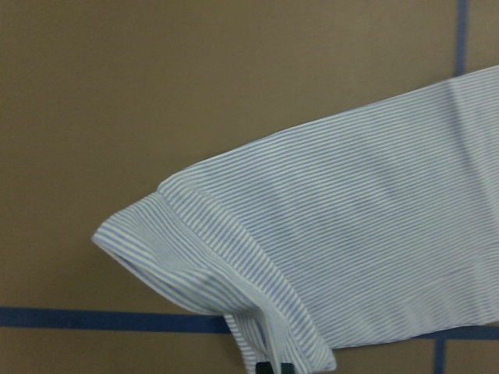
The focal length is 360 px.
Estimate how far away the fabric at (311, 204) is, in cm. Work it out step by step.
Real size ≈ 14.2 cm
Opposite edges: (288, 129), (355, 345)
Size in pixels = √((355 - 288)² + (345 - 129)²) = 226 px
Distance from the camera = focal length · real size / size in pixels = 360 · 14.2 / 226 = 22.6 cm
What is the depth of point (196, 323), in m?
0.20
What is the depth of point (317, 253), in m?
0.23
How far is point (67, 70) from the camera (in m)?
0.20
